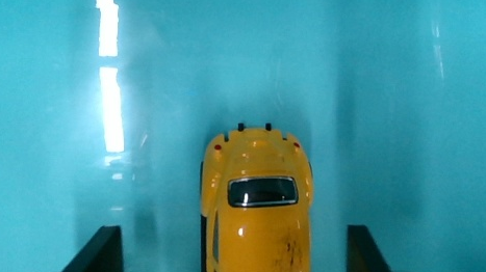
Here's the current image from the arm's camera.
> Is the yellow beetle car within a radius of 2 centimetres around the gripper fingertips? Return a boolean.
False
